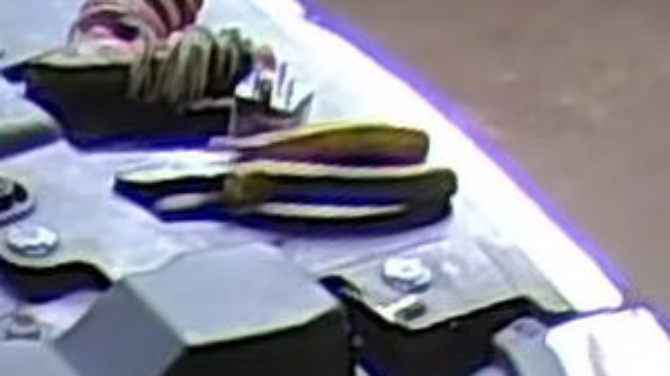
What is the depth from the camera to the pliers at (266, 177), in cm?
75.0
